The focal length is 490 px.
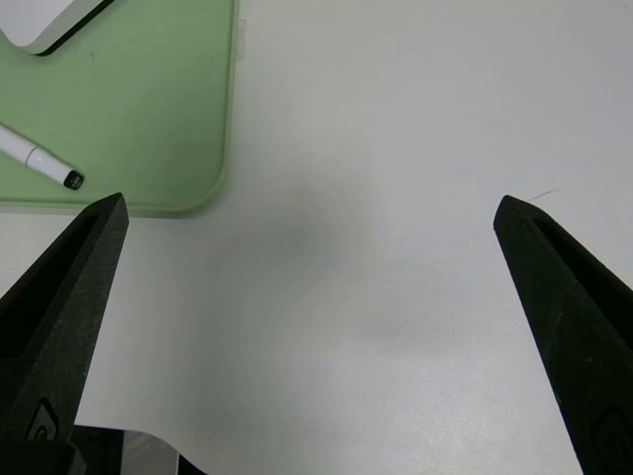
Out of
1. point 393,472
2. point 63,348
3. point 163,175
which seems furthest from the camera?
point 163,175

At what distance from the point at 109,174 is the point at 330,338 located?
7.34 inches

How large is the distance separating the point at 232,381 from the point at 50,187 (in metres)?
0.18

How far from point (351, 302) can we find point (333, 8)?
20.1cm

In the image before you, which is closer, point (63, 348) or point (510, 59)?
point (63, 348)

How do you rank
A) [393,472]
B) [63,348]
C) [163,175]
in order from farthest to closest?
[163,175] → [393,472] → [63,348]

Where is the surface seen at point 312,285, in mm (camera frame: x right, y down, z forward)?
(-4, 31, 312)

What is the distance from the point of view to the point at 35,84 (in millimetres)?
332

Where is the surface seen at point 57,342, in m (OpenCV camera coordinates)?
(-0.045, 0.018, 0.080)

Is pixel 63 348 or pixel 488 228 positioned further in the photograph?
pixel 488 228

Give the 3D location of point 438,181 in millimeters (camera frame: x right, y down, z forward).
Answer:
(77, -36, 318)

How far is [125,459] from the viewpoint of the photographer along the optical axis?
12.36 inches

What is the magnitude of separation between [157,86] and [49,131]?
85 millimetres

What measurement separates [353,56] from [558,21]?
13.3cm

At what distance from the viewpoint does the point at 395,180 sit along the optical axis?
1.044 ft

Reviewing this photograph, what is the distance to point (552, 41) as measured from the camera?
32.6cm

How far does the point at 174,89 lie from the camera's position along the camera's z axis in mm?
329

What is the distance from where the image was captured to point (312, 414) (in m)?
0.30

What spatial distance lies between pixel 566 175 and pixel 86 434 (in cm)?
35.5

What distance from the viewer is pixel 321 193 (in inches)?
12.55

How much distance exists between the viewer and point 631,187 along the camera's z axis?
1.028 feet

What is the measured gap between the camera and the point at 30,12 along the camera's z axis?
30.9cm
